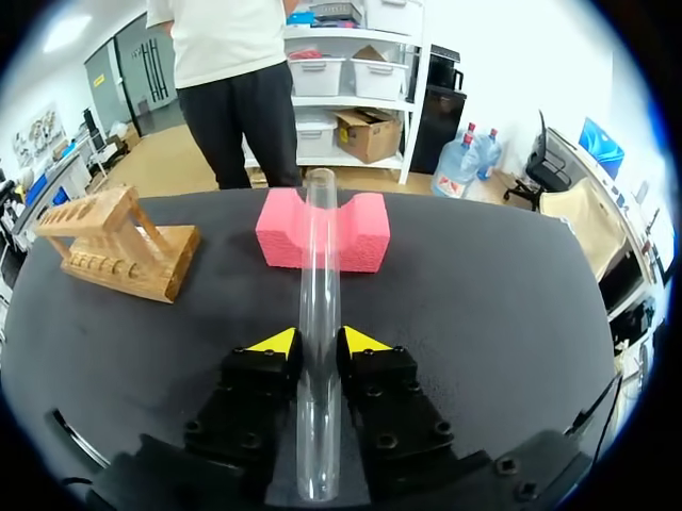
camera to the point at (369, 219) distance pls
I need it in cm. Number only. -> 13.6
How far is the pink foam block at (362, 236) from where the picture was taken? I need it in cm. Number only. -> 13.3
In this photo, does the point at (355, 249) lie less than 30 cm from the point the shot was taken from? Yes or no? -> yes
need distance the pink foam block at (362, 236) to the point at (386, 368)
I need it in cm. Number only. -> 8.1
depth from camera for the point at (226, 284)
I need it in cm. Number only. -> 15.1
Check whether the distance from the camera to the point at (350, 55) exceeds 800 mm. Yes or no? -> yes
